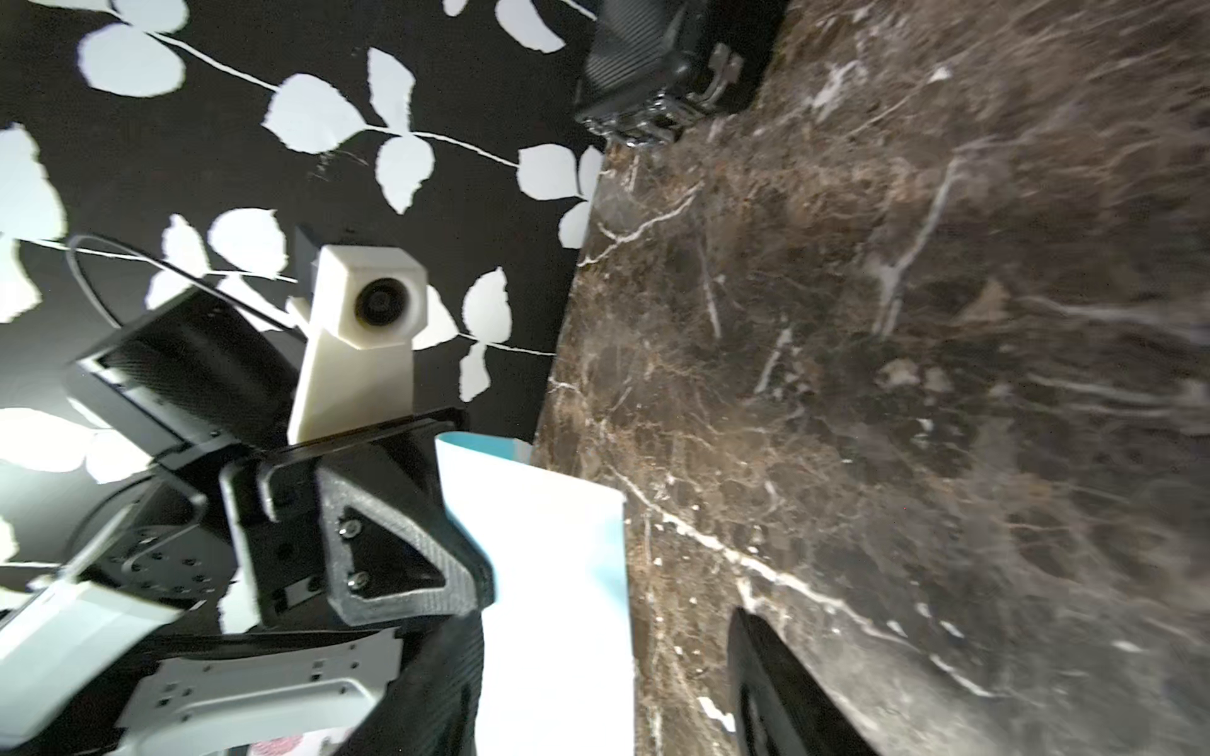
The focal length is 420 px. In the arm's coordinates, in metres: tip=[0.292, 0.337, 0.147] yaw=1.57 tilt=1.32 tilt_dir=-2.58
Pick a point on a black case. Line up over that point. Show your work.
Black case: at (678, 56)
Where the gripper would land: (955, 634)
Offset right in the picture ≈ -0.014 m
Offset up in the picture ≈ 0.309 m
Picture right, in the arm's axes = (cos(yaw), sin(yaw)) = (cos(1.57), sin(1.57)) = (0.001, 1.000)
Picture up, in the arm's axes = (-sin(yaw), cos(yaw)) = (-1.000, 0.001)
Move = offset right × picture right + offset up × picture up = -0.014 × (0.001, 1.000) + 0.309 × (-1.000, 0.001) = (-0.309, -0.014) m
Goal = tip + move = (0.292, 0.337) + (-0.309, -0.014) = (-0.017, 0.323) m
Distance to move = √((-0.309)² + (-0.014)²) = 0.309 m
Lined up to begin with (within 0.02 m)? 0.309 ≥ 0.02, so no
